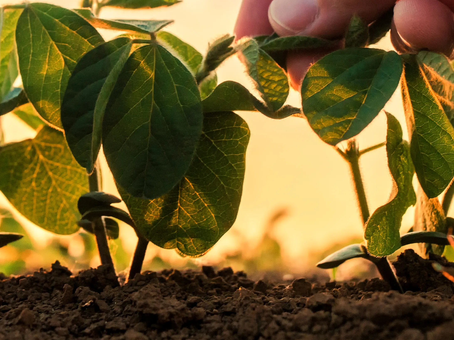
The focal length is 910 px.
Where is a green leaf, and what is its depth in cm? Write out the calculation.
Location: (153, 122)
Opposite edges: (145, 196), (160, 46)
Size in pixels = sqrt((160 - 145)^2 + (196 - 46)^2) = 151 px
Real size ≈ 5.2 cm
Distance from the camera = focal length * real size / size in pixels = 910 * 5.2 / 151 = 31.3 cm
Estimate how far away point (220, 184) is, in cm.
33.5
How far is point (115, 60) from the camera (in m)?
0.317
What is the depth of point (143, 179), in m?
0.308
